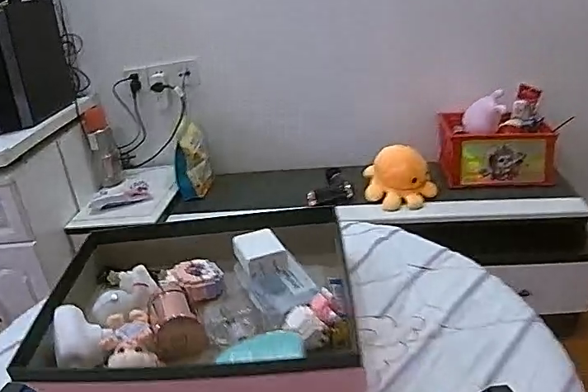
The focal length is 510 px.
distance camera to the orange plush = 1.27 m
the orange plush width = 0.16 m
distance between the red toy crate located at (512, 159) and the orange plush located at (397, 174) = 0.35 m
